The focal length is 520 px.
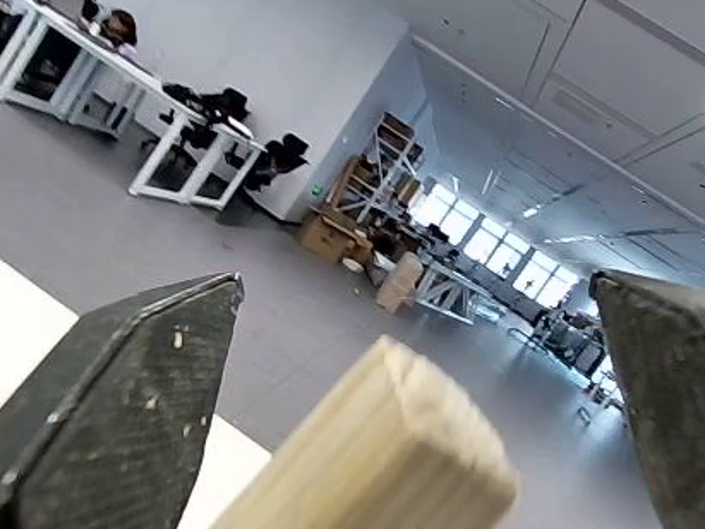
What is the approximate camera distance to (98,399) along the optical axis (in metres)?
0.07

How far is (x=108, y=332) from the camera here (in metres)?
0.07

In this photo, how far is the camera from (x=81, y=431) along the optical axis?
6.3cm

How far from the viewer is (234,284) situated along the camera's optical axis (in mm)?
101

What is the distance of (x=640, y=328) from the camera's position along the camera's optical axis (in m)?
0.08

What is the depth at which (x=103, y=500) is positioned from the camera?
0.218 ft

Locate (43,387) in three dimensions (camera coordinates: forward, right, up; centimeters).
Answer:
(6.5, -3.5, -1.4)

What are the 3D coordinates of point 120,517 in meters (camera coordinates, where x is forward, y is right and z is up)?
(0.069, -0.028, -0.031)

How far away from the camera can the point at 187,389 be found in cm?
8.5

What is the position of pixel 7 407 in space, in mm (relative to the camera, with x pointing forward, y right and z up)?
(63, -38, -16)

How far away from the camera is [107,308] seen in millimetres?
78

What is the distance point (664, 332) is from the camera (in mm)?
69
